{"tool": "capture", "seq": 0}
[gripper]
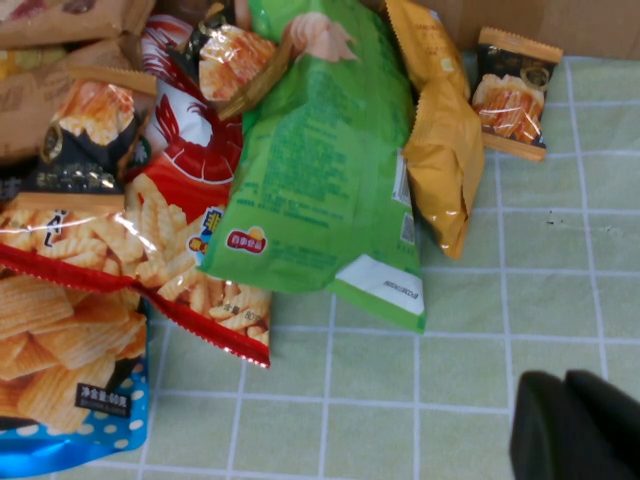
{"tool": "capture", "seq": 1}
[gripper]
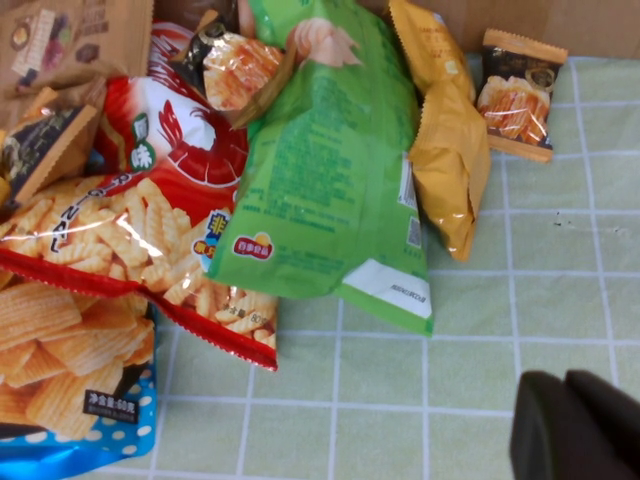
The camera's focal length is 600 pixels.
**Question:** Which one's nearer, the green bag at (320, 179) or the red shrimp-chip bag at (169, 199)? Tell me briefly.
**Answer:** Looks like the green bag.

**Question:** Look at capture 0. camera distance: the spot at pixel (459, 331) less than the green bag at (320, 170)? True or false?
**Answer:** False.

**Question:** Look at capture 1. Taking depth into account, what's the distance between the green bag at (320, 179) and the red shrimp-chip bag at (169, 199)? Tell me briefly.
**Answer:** Around 99 millimeters, point to point.

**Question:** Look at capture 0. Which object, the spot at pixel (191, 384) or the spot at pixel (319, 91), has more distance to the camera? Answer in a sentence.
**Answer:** It would be the spot at pixel (191, 384).

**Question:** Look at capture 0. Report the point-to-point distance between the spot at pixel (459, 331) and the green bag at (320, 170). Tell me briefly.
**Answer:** Around 132 millimeters.

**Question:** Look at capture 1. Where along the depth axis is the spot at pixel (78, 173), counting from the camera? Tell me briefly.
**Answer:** About 387 millimeters from the camera.

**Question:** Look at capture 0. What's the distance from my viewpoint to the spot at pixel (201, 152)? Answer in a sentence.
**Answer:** That's 337 millimeters.

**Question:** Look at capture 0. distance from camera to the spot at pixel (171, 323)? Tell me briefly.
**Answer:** 373 millimeters.

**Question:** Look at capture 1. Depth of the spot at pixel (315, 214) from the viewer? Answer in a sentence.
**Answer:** The spot at pixel (315, 214) sits about 292 millimeters away.

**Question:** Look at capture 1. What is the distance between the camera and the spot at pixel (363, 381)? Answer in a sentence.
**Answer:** The camera is 346 millimeters from the spot at pixel (363, 381).

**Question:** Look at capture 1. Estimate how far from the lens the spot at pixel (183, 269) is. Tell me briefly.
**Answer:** Looks like 331 millimeters.

